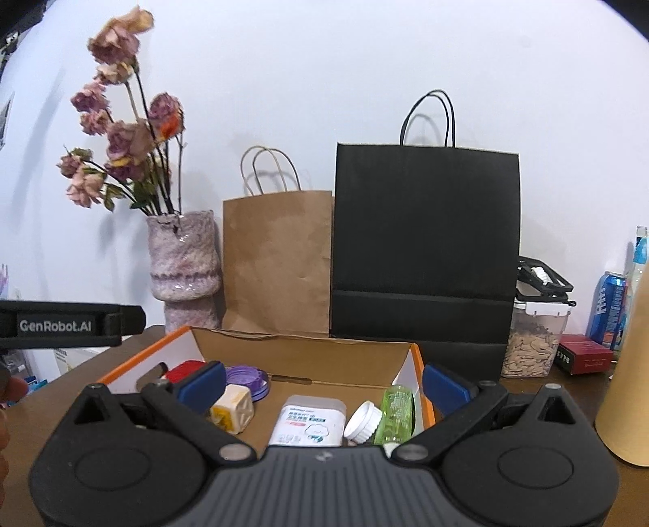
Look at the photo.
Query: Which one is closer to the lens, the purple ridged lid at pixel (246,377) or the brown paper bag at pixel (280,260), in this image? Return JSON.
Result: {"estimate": "purple ridged lid"}
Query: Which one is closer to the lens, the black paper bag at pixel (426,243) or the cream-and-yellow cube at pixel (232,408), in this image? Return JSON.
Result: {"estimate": "cream-and-yellow cube"}
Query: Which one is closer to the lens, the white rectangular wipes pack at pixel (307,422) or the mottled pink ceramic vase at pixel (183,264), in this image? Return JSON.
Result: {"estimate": "white rectangular wipes pack"}
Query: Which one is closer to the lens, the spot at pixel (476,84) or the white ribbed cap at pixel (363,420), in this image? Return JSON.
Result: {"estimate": "white ribbed cap at pixel (363,420)"}
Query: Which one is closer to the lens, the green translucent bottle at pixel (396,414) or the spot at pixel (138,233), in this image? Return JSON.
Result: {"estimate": "green translucent bottle at pixel (396,414)"}
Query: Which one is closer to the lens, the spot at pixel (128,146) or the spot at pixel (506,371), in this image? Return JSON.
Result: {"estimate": "spot at pixel (128,146)"}
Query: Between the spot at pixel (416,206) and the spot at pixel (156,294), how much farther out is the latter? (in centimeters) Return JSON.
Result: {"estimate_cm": 10.1}
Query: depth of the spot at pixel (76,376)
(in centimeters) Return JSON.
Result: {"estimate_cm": 35.4}
